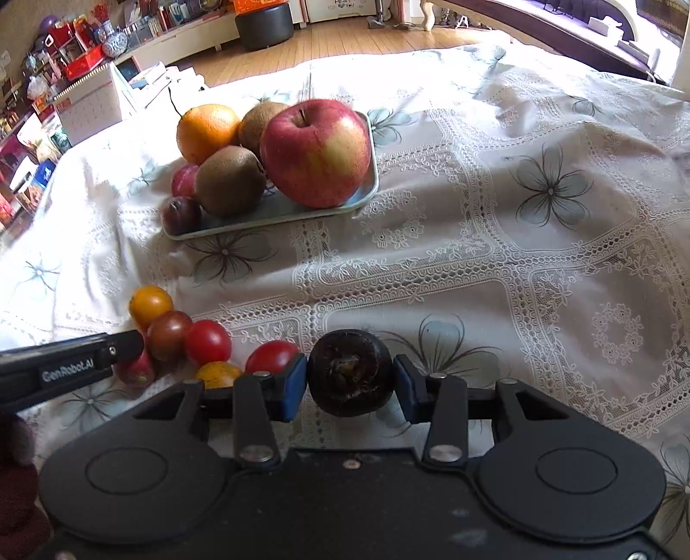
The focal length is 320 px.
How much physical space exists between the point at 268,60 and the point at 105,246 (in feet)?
6.131

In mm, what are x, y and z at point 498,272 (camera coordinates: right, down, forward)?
(93, -6, 193)

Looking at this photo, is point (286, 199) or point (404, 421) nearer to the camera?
point (404, 421)

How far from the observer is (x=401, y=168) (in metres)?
0.236

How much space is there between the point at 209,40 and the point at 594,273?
2.816 m

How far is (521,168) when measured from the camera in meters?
0.213

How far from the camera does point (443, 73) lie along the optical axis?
42.0 cm

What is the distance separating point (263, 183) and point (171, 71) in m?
1.125

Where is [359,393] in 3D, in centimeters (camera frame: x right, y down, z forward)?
(0.2, 4.4, 12.3)

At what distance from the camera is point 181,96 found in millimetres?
806

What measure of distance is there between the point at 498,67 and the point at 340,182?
0.401 metres

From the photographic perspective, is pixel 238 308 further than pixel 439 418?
Yes

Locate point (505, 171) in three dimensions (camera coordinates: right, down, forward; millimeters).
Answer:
(114, -84, 213)

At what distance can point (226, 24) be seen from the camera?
67.53 inches

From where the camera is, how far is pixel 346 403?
12.3 centimetres

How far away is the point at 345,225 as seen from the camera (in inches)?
9.00

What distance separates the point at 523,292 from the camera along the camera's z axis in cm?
18.4

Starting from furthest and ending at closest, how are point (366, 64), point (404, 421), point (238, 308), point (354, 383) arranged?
point (366, 64) > point (238, 308) > point (404, 421) > point (354, 383)

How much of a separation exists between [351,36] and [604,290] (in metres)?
2.182

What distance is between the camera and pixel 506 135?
25.3cm

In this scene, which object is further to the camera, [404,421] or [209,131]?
[209,131]

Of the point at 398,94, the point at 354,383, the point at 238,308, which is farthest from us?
the point at 398,94

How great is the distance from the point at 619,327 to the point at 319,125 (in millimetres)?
235
